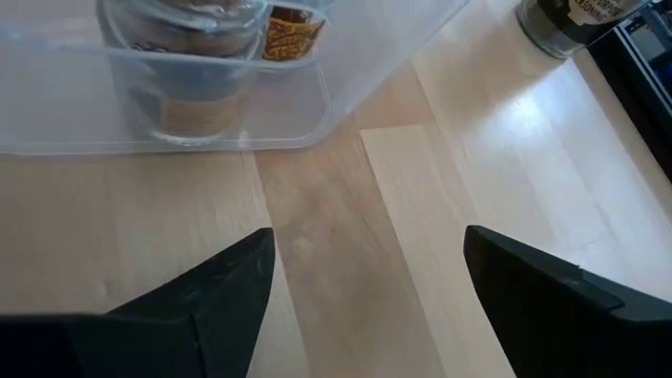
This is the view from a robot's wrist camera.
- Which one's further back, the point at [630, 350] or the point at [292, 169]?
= point at [292, 169]
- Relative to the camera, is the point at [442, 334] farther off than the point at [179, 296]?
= yes
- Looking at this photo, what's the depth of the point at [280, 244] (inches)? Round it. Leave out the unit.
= 5
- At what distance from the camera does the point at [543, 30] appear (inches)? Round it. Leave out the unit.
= 9
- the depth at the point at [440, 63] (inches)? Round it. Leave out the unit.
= 8
